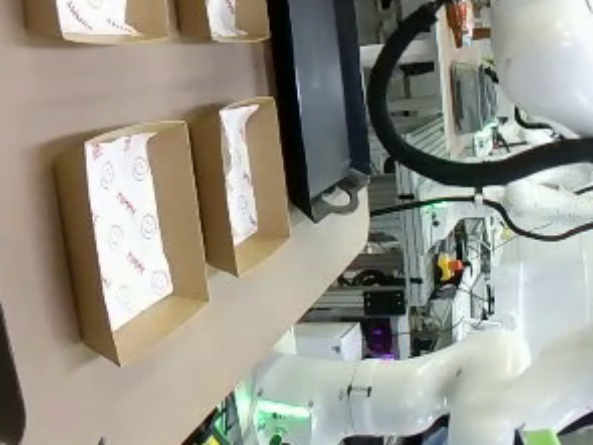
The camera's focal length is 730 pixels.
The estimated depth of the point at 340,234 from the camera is nine hundred seventy-three millimetres.
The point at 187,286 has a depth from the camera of five hundred fifty-nine millimetres.
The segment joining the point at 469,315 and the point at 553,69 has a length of two thousand four hundred eleven millimetres.
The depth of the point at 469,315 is two thousand eight hundred sixty-six millimetres.
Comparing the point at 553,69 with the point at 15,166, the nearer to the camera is the point at 15,166.
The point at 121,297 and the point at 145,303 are thirty-one millimetres apart.
